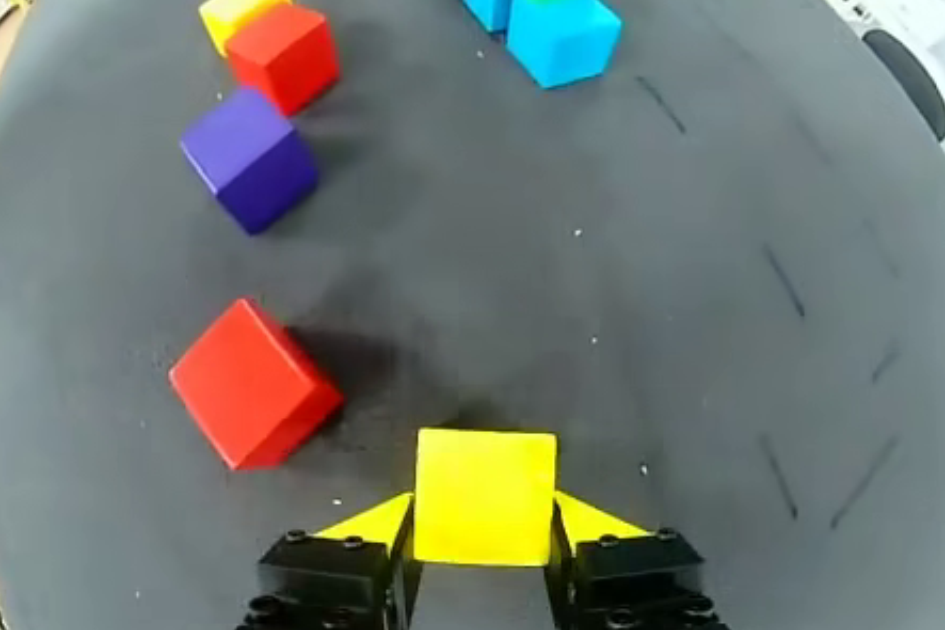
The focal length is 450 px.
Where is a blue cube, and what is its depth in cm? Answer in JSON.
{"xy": [562, 39], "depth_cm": 13.1}
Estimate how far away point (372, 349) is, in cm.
12.6
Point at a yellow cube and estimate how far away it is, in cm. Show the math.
Location: (487, 483)
Endpoints: (414, 495), (553, 501)
Apparent span = sqrt((553 - 414)^2 + (501 - 495)^2) = 139 px
Physical span ≈ 3.0 cm
Distance = focal length * physical span / apparent span = 450 * 3.0 / 139 = 9.7 cm
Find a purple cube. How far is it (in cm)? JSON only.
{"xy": [244, 148], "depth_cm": 10.5}
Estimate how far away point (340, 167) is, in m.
0.139
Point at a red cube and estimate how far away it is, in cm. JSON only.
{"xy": [282, 56], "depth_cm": 11.7}
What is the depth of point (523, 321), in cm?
13.3
